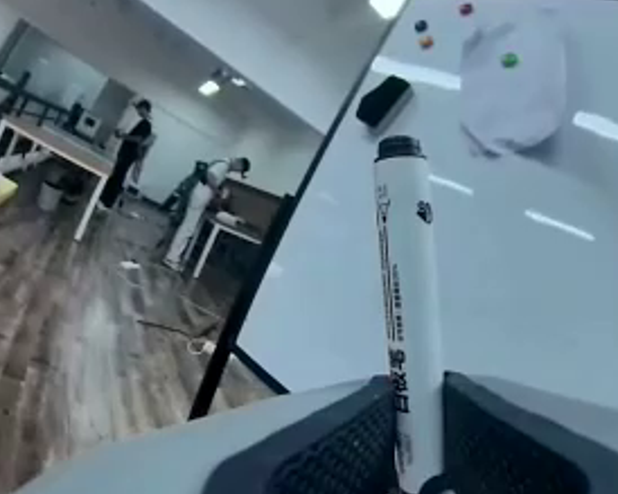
**what's the real distance the spot at pixel [546, 30] to the spot at pixel [274, 19]
In feet, please. Leave out the unit.**
10.6

**How much distance separates the camera from the spot at pixel [546, 30]? In feet, please. Leave out the unit.**
1.3

**How big is the depth gap between the spot at pixel [330, 46] and the spot at pixel [104, 301]? In feet, please. Leave out the unit.**
2.7

**If you stretched a string from the whiteboard marker at [398, 287] straight to the spot at pixel [330, 46], how long would it be? In feet, please. Leave out the unit.**
12.6

**how far is the spot at pixel [339, 102] from the spot at pixel [104, 301] in real life
In feet, please. Leave out the unit.**
9.4

**Tell me how far into the scene the whiteboard marker at [398, 287] sits, measured from the camera. In feet, please. Leave out the unit.**
0.3

**Tell me the distance from the viewpoint to the spot at pixel [274, 19]. In feet, please. Leave out the unit.**
9.7

